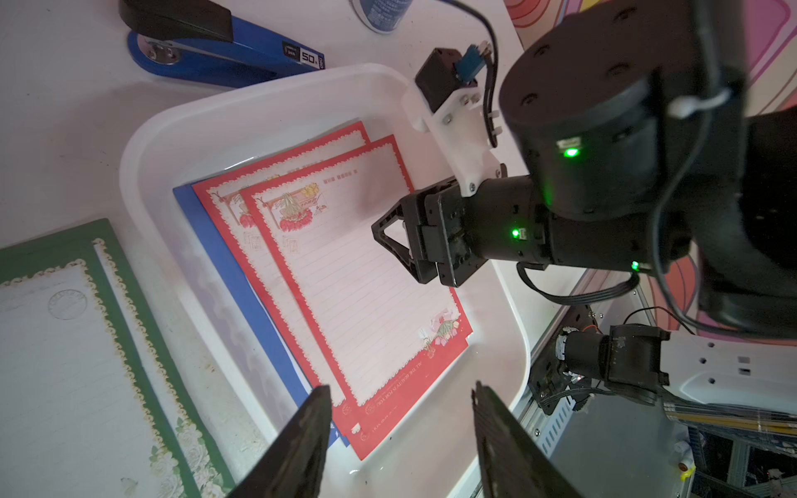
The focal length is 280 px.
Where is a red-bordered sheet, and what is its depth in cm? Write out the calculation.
Position in the image: (391, 327)
Opposite edges: (316, 164), (418, 400)
Size in the image = sqrt((418 - 316)^2 + (400 - 164)^2) = 257 px
Actual size ≈ 26.5 cm
Distance from the camera = focal length * actual size / size in the image = 280 * 26.5 / 257 = 28.9 cm
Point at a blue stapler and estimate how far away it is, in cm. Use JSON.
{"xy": [189, 40], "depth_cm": 21.2}
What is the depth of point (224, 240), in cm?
23.7
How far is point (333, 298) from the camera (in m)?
0.280
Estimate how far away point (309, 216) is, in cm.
27.7
